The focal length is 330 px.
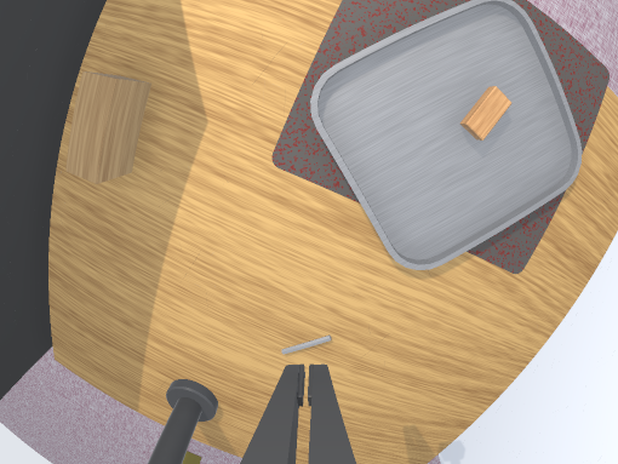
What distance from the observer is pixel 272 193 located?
36.3 centimetres

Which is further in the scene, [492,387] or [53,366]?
[53,366]

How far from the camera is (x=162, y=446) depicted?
36.0 centimetres

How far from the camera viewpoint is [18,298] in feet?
1.327

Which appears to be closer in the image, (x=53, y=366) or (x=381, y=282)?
(x=381, y=282)

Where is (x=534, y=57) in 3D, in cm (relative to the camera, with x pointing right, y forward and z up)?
(25.9, 27.7, 20.3)

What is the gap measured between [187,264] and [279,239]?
0.130 m

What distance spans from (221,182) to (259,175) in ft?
0.154

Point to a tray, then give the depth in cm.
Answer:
[423,138], 32.5 cm

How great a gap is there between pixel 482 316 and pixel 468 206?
6.51 inches

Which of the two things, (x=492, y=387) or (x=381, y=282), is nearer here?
(x=381, y=282)

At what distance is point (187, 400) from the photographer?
45.8 centimetres

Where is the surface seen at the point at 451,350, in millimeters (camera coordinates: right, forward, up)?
(201, 418, -172)

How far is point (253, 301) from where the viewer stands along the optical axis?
0.412 metres

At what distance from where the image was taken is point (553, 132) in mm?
304

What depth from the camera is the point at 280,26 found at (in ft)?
0.987

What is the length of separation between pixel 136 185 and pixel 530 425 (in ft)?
2.798

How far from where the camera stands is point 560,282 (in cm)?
37.1

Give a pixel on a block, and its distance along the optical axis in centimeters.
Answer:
(486, 113), 28.9 centimeters
